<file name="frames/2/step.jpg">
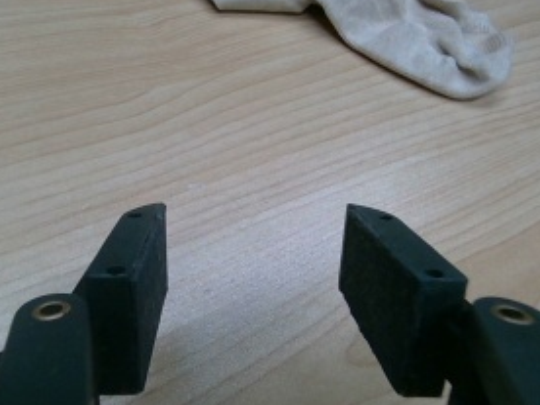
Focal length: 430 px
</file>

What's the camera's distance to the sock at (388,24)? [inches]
9.1 inches
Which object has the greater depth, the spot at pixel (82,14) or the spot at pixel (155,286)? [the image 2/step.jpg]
the spot at pixel (82,14)
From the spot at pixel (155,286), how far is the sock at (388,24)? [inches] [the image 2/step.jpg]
7.9 inches
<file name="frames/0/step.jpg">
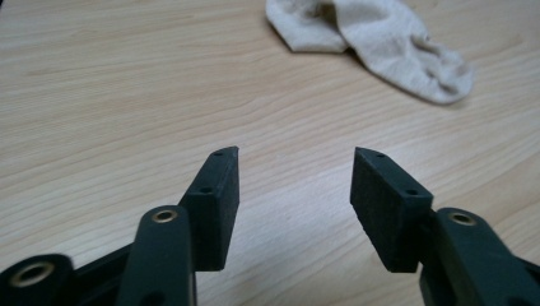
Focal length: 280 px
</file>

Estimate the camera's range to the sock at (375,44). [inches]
9.2 inches
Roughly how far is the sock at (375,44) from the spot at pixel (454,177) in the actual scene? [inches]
5.1 inches
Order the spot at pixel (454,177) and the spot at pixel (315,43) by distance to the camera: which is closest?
the spot at pixel (454,177)
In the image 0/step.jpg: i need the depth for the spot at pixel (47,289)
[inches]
2.0 inches
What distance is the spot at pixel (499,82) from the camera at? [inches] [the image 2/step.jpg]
8.2 inches
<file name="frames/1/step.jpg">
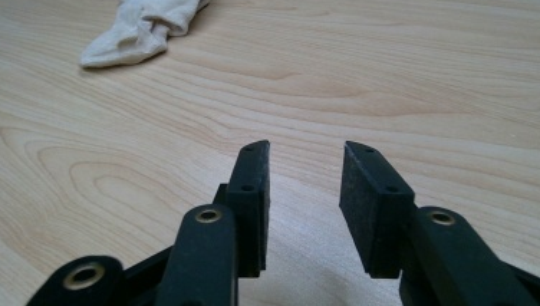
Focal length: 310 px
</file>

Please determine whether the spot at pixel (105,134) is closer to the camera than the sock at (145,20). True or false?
true
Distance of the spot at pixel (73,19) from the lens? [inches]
12.7 inches
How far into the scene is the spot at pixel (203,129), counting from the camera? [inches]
7.4 inches
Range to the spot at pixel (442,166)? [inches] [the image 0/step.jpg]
6.7 inches
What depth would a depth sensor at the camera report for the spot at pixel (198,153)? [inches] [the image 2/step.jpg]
6.4 inches
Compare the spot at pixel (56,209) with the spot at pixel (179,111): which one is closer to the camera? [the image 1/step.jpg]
the spot at pixel (56,209)
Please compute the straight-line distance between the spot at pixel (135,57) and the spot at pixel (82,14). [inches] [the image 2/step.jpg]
1.8 inches
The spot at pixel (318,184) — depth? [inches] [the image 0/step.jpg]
6.3 inches
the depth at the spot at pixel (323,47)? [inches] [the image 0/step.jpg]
9.7 inches
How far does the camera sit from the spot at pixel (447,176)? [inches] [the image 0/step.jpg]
6.5 inches
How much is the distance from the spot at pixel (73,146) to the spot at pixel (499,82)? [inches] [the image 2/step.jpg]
7.4 inches
